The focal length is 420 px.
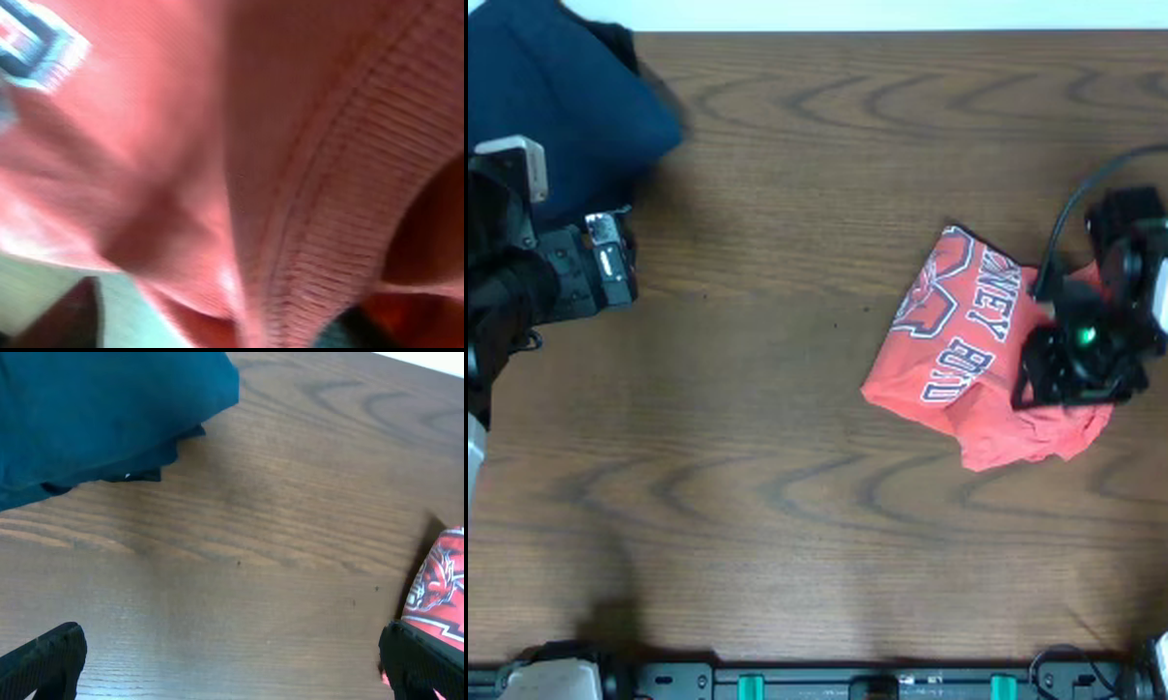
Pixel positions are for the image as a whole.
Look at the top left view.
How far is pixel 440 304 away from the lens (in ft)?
0.297

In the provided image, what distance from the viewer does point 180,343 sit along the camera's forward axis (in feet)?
0.781

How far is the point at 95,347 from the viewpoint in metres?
0.088

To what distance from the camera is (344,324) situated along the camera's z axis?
72 millimetres

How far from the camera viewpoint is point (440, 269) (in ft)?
0.252

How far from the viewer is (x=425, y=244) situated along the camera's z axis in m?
0.078

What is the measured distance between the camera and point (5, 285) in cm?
26.8
